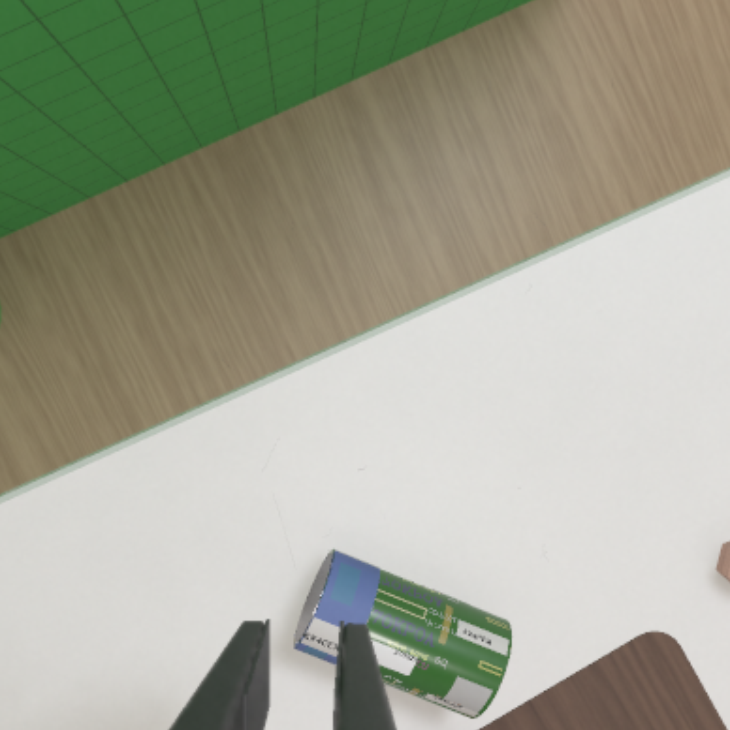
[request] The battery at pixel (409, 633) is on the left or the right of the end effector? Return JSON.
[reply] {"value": "right"}
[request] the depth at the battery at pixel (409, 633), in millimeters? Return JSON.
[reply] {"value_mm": 260}
